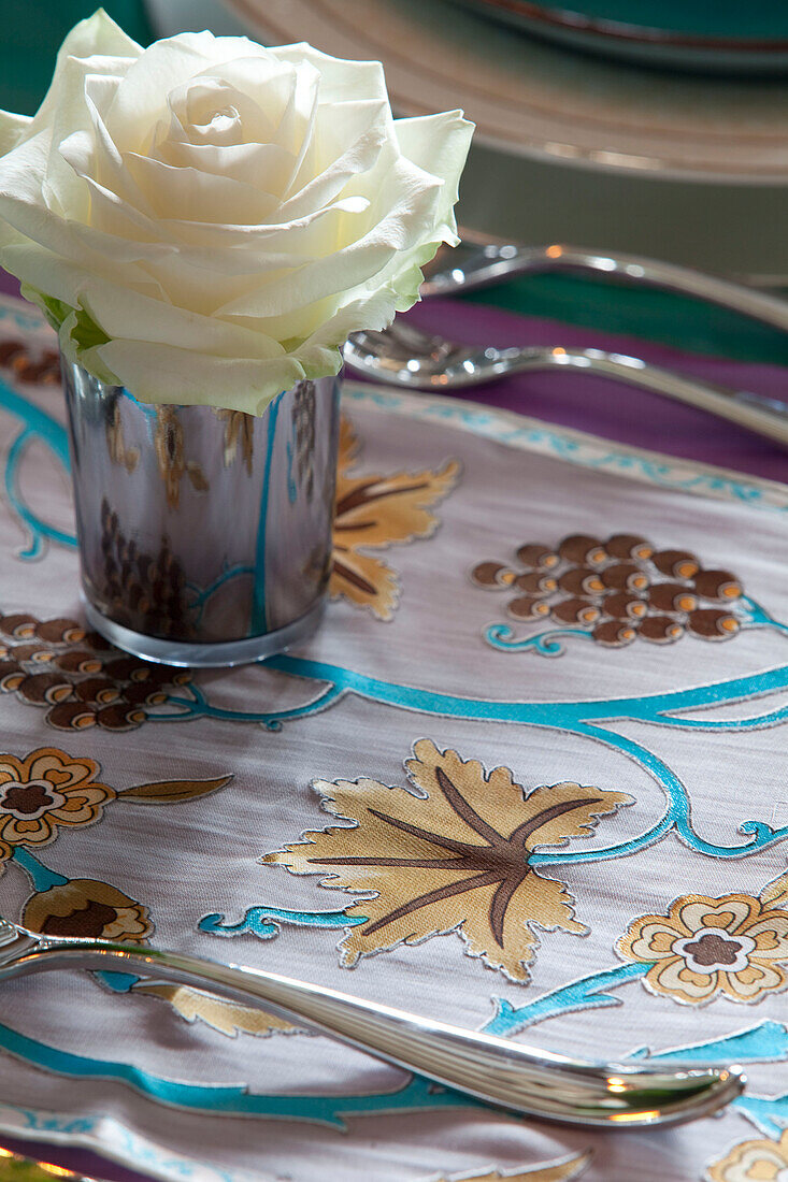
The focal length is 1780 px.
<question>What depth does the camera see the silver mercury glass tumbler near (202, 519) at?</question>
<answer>Approx. 0.437 m</answer>
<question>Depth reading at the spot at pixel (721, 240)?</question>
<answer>Approx. 0.647 m</answer>
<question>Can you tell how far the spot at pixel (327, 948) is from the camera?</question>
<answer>Approx. 0.397 m</answer>
